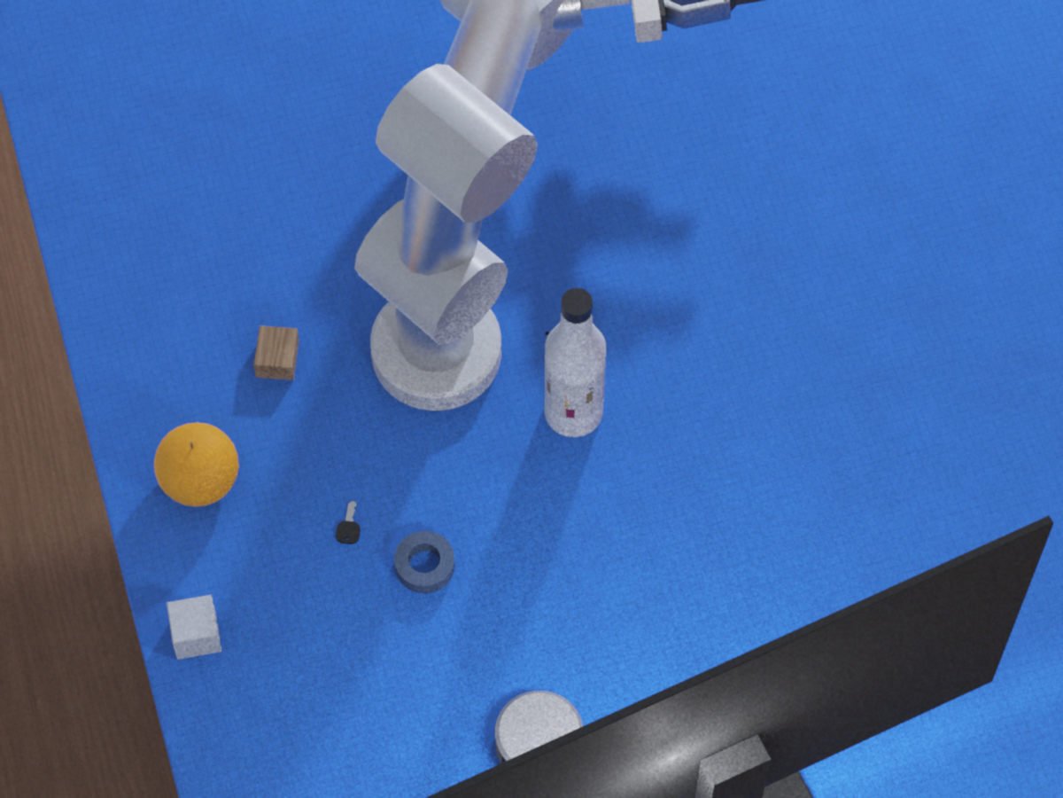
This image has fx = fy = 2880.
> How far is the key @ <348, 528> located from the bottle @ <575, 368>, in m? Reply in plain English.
My estimate is 0.29 meters.
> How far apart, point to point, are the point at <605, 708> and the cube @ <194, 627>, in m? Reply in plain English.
0.41 meters
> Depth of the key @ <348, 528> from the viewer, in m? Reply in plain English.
Roughly 2.89 meters from the viewpoint.
